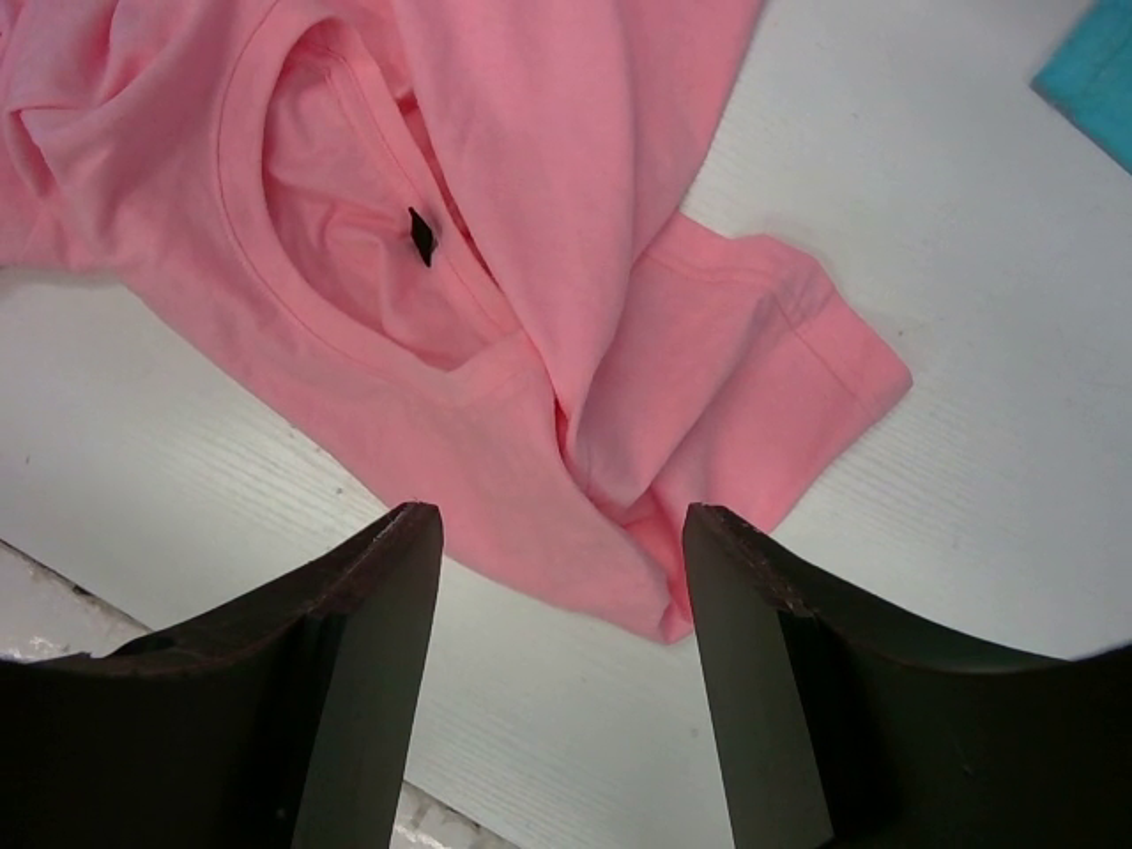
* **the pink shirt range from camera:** 28.6 centimeters.
